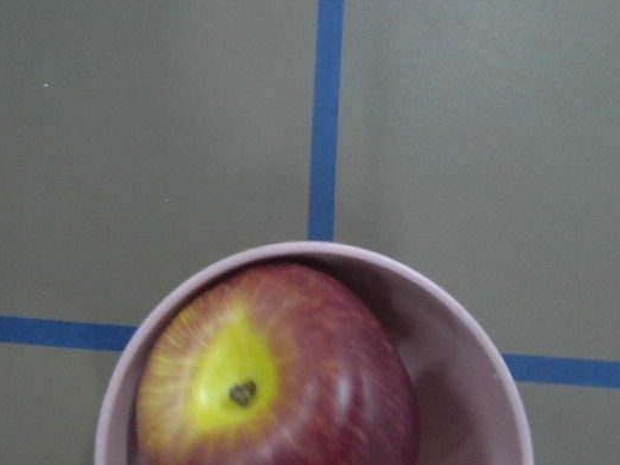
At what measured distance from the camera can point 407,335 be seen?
0.19m

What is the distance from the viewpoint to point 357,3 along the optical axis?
0.22 m

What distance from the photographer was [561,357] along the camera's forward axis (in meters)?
0.22

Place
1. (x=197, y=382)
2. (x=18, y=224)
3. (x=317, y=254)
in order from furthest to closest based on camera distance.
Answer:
(x=18, y=224) → (x=317, y=254) → (x=197, y=382)

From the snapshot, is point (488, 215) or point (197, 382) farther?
point (488, 215)

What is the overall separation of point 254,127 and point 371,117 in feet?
0.15

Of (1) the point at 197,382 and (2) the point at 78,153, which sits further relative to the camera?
(2) the point at 78,153

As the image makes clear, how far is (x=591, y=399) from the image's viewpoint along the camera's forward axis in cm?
21.9

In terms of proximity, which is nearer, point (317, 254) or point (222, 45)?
point (317, 254)

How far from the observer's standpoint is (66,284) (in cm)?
21.1

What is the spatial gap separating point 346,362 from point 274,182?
0.09 metres

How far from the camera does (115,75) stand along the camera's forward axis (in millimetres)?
215

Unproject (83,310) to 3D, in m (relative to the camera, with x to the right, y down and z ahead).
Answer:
(-0.087, 0.030, 0.211)

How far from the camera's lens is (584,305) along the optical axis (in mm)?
220

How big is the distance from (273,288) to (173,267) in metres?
0.07

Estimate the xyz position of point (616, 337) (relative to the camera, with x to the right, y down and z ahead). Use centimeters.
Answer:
(11.8, 4.0, 22.0)

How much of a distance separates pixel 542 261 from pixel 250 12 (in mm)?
150

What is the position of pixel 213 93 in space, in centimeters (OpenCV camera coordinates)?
(-3.8, -5.5, 21.7)

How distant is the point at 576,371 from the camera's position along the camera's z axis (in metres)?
0.22

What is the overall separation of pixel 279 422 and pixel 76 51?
16.3 cm

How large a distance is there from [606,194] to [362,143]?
97 mm

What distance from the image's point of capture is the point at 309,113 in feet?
0.72

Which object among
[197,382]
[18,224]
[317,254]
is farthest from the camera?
[18,224]
